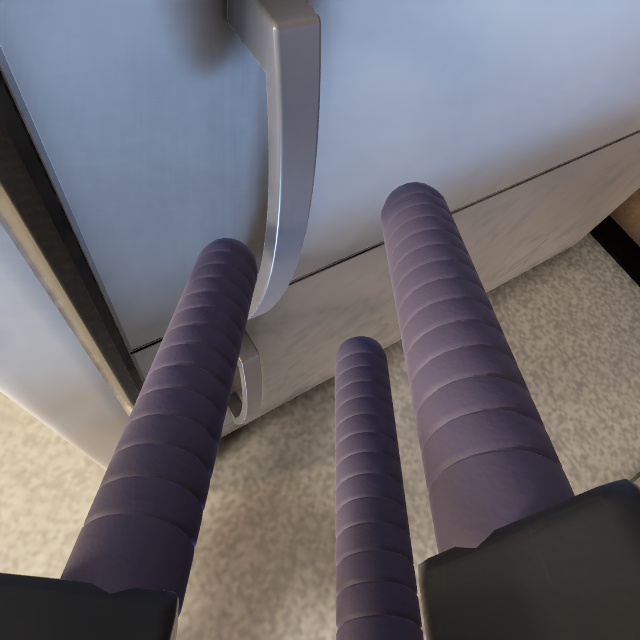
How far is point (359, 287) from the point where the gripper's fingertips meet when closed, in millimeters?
195

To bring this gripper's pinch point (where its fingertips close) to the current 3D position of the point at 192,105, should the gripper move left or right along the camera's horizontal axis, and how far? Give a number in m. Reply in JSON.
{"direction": "left", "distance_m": 0.039}

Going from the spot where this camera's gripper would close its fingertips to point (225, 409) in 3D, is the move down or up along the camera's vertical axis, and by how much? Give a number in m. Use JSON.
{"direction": "down", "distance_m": 0.032}

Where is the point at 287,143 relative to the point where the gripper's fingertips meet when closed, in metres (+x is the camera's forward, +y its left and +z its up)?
(-0.024, 0.012, 0.029)

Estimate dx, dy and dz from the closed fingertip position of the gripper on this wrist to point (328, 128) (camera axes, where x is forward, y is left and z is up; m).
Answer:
(0.027, 0.001, 0.054)

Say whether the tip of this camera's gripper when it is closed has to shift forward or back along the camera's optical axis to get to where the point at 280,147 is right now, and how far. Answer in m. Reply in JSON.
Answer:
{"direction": "back", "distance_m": 0.024}

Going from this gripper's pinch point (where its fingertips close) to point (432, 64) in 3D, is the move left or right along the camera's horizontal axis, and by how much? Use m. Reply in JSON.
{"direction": "right", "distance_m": 0.037}

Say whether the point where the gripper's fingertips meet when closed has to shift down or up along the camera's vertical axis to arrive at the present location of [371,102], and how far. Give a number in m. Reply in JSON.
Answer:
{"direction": "up", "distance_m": 0.064}

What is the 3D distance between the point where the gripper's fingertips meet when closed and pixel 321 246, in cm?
10.7

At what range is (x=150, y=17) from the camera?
0.102m

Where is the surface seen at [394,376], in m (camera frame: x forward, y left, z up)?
(0.584, -0.093, -0.071)

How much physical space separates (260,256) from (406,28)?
10.9 centimetres

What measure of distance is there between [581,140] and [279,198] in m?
0.295

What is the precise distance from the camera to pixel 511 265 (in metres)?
0.586

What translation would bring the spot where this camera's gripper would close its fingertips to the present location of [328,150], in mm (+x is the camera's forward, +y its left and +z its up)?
(38, 1, 50)

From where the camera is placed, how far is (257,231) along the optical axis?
0.650 ft

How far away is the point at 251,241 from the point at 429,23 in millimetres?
103

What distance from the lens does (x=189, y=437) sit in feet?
0.255

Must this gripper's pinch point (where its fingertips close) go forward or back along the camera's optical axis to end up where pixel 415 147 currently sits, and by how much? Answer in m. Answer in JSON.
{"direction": "forward", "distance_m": 0.071}

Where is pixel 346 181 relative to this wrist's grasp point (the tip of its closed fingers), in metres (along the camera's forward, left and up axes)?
(0.063, -0.008, 0.046)
